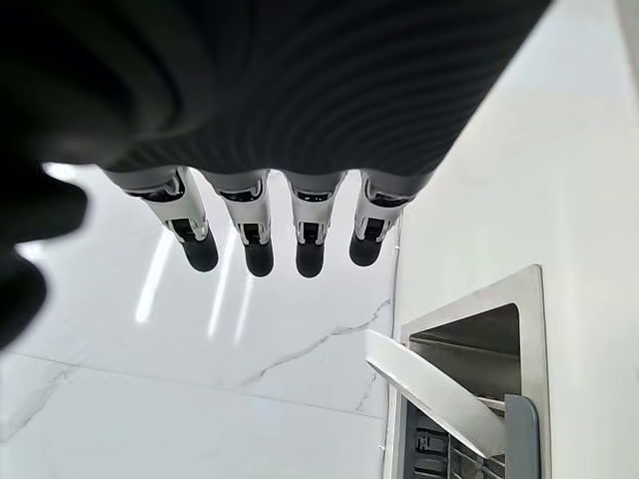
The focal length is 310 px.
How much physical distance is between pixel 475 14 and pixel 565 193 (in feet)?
0.705

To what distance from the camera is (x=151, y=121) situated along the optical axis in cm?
5.8

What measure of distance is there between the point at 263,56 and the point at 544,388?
244mm

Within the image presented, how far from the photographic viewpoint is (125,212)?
748 mm

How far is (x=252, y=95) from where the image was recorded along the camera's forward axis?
58mm

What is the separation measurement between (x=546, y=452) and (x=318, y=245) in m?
0.186

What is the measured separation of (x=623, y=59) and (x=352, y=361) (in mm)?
586

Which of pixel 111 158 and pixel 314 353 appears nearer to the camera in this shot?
pixel 111 158

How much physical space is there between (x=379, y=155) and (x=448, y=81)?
0.019m

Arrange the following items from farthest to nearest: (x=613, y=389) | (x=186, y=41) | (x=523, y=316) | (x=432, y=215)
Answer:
(x=432, y=215) > (x=523, y=316) > (x=613, y=389) > (x=186, y=41)

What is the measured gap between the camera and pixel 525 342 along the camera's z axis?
0.729 feet

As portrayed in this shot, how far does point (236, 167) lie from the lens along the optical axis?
74 mm

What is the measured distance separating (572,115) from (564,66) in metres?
0.044

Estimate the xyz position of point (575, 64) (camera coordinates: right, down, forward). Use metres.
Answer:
(0.185, -0.131, 0.212)

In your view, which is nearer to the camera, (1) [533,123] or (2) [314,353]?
(1) [533,123]

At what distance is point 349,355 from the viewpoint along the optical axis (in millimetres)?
659

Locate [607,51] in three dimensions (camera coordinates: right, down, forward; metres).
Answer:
(0.193, -0.130, 0.195)

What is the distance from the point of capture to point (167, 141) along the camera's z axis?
0.217ft

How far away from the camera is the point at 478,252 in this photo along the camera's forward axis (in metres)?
0.323

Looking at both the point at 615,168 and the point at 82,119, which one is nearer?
the point at 82,119

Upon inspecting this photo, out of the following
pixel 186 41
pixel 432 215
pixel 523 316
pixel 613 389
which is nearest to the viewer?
pixel 186 41

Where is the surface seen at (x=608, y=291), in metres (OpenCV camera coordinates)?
(0.172, 0.020, 0.176)

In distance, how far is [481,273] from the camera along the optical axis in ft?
1.023
